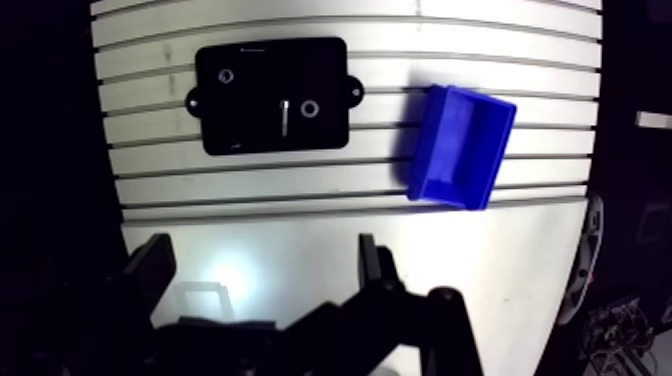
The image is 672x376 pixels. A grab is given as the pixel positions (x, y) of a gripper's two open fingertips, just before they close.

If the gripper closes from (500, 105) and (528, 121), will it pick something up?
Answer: No

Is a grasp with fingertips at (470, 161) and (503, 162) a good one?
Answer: Yes

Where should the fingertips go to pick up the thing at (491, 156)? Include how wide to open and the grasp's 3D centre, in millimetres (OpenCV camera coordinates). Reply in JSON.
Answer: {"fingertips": [[414, 120], [446, 142]], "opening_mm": 55, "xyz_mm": [128, -87, 483]}

